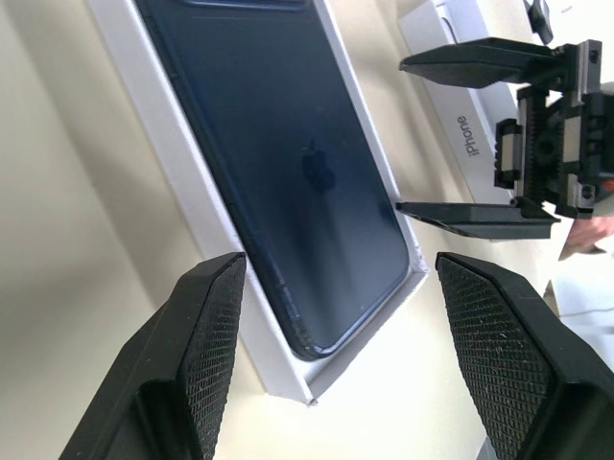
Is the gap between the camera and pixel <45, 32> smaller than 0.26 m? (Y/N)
Y
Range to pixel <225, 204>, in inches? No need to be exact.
4 in.
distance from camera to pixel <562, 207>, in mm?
Maybe 172 mm.
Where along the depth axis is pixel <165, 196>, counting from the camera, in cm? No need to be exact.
About 12 cm.
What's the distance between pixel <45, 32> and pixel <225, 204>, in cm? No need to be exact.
7 cm or so.
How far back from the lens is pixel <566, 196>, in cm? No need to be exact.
Roughly 17 cm from the viewpoint.
